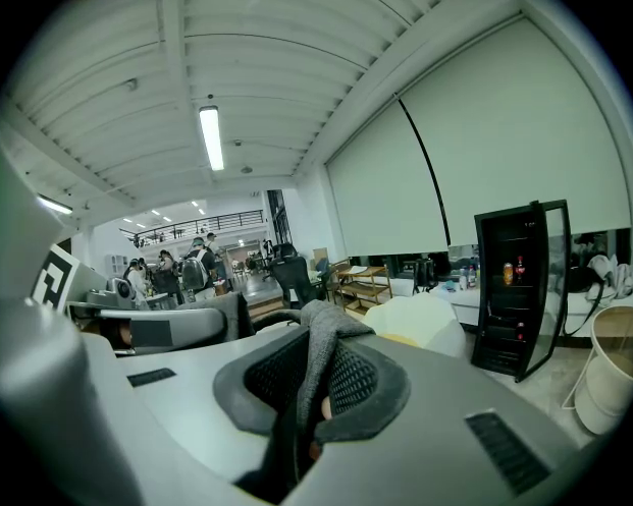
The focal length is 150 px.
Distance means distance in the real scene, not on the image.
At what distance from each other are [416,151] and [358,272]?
1.444m

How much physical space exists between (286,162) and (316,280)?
2400mm

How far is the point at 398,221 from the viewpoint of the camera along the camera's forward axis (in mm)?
1671

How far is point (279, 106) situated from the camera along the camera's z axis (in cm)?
143.8

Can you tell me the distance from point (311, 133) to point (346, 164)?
2.523 ft

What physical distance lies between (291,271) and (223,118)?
2.065 meters

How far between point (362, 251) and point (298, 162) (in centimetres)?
222.9

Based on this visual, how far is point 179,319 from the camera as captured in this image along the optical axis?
0.315ft

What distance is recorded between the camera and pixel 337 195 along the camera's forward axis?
8.417ft

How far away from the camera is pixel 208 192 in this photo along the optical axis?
264.2cm

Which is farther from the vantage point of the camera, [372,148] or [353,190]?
[353,190]

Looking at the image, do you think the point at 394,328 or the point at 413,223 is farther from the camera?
the point at 413,223

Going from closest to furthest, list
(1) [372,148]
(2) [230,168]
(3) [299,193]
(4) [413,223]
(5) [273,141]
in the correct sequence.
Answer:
(4) [413,223] < (1) [372,148] < (5) [273,141] < (2) [230,168] < (3) [299,193]

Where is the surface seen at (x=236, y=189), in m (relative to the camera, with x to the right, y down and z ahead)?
(-1.674, -1.321, 2.900)

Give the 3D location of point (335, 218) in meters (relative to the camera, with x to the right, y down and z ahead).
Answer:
(0.341, -0.612, 2.669)

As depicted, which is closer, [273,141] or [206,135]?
[206,135]

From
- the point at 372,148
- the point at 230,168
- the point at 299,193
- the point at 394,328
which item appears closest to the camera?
the point at 394,328

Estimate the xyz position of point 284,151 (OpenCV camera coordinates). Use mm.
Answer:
(-568, -1819, 2425)

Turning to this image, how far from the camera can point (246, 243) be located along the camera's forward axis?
465.0 cm

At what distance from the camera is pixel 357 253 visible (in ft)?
8.101

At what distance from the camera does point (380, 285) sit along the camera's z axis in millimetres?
1692

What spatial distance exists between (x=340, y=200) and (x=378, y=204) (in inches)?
32.08

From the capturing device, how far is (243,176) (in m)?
2.887
